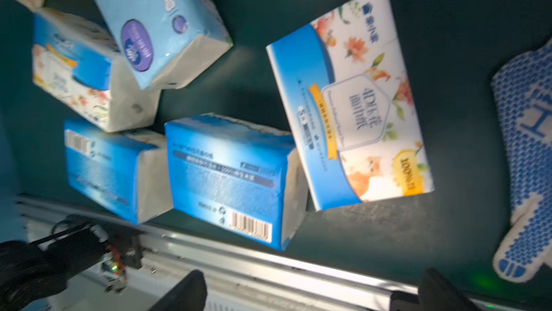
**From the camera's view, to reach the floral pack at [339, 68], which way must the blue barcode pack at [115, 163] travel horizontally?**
Right.

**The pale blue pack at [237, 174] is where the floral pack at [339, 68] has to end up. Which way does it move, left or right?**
Left.

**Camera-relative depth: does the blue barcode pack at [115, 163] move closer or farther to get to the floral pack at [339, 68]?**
Closer.

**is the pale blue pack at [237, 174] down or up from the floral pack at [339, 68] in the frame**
Down.

